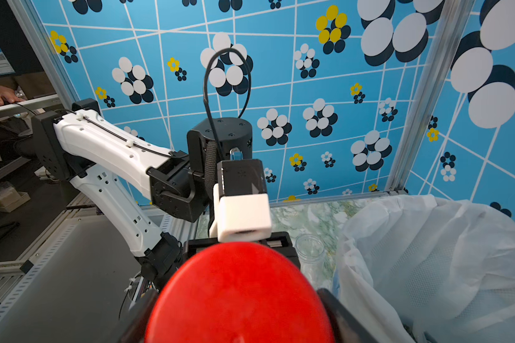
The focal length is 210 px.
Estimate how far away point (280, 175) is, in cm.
72.2
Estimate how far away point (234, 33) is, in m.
0.511
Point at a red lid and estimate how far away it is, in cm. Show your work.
Pixel: (239, 316)
Opposite edges: (154, 307), (323, 307)
Size in the image = 323 - 154 = 169 px
Real size ~ 5.7 cm
Distance from the camera = focal length * real size / size in the image = 210 * 5.7 / 169 = 7.1 cm
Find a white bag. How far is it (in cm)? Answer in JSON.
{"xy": [427, 259], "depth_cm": 32.7}
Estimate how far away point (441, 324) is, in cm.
34.5
